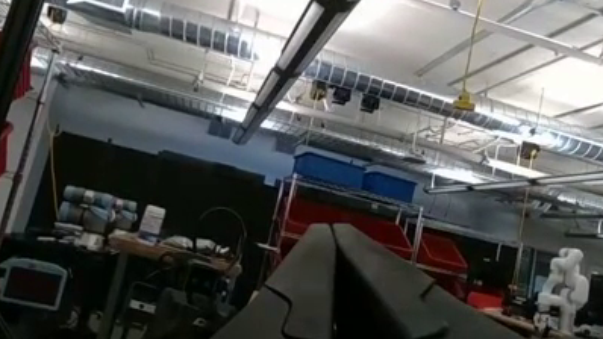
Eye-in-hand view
From where the camera sits, does the spot at pixel <568, 132> lie nearer than the spot at pixel <434, 321>? no
Which is further off, the spot at pixel <244, 82> or the spot at pixel <123, 244>? the spot at pixel <244, 82>
Tell me which of the spot at pixel <565, 326> and the spot at pixel <459, 161> sits nearer to the lens. the spot at pixel <565, 326>
Give the depth of the spot at pixel <593, 188> relative to the camera. around 5.14m
How distant is the spot at pixel <565, 326> from the spot at pixel <593, 188>? around 2.33m
The spot at pixel <123, 244> and the spot at pixel <434, 321>: distance? around 2.60m
